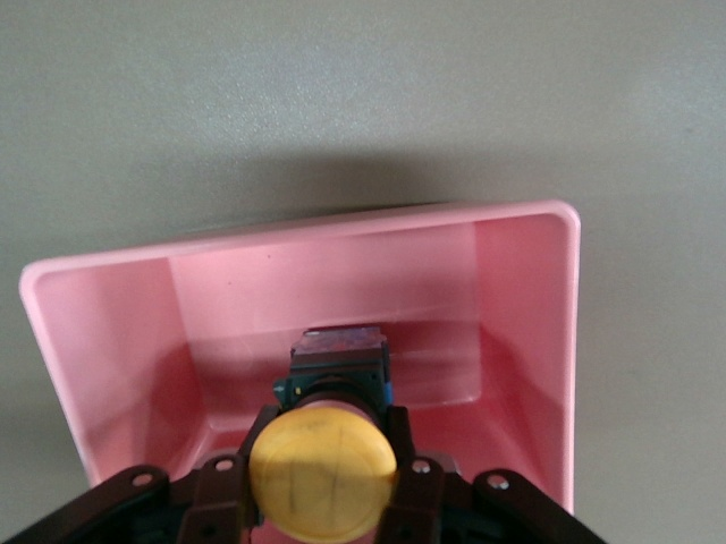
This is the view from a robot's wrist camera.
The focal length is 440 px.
distance from the pink box at 339,285 to the yellow button at 323,462?
Answer: 8.7 centimetres
whats closer to the camera the pink box at 339,285 or the yellow button at 323,462
Answer: the yellow button
What is the direct line distance between point 474,82 and point 498,306?
Answer: 8.7 centimetres
Can you see whether point 328,394 or point 699,77 is farther from the camera?
Answer: point 699,77
Checking: how far is point 158,411 from my camera right now?
Answer: 15.9 centimetres
Measure the straight-line distance from point 158,411 to point 699,77.
Answer: 24.4 centimetres
What's the distance from my viewpoint to point 264,253?
Answer: 17.8 centimetres
